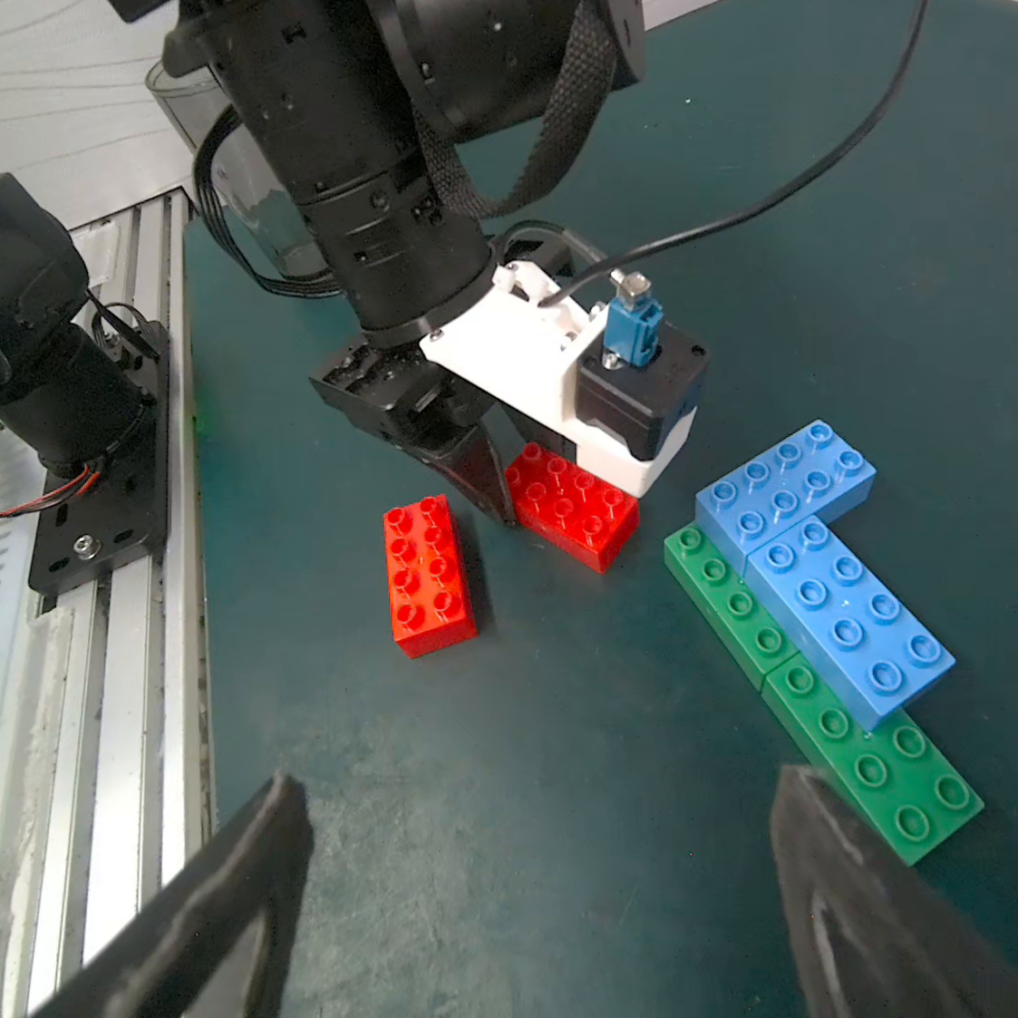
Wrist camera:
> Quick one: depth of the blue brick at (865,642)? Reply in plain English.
The distance from the camera to the blue brick at (865,642) is 21.2 centimeters.
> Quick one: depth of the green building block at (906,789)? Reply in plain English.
The distance from the camera to the green building block at (906,789) is 20.5 centimeters.
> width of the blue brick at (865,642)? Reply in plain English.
Width-wise, the blue brick at (865,642) comes in at 3.5 centimeters.
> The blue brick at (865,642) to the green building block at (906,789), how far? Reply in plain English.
The estimated distance from the green building block at (906,789) to the blue brick at (865,642) is 4.6 centimeters.
